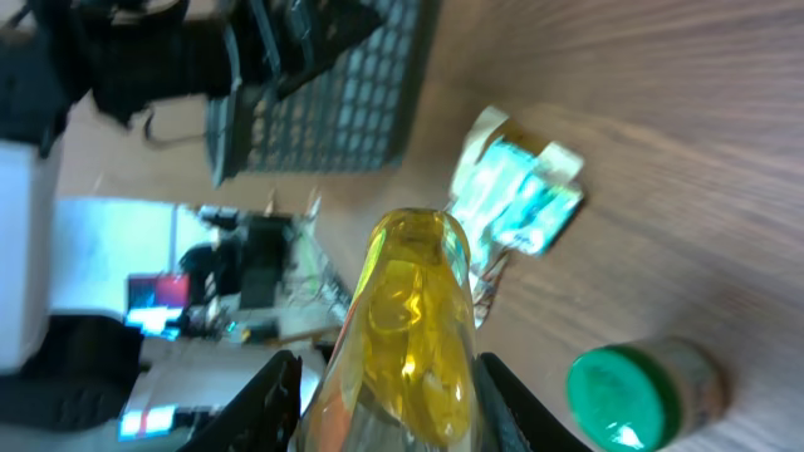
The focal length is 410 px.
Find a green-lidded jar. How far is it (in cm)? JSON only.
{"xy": [646, 396], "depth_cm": 23.8}
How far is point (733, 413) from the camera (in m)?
0.270
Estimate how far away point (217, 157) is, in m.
0.542
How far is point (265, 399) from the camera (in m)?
0.071
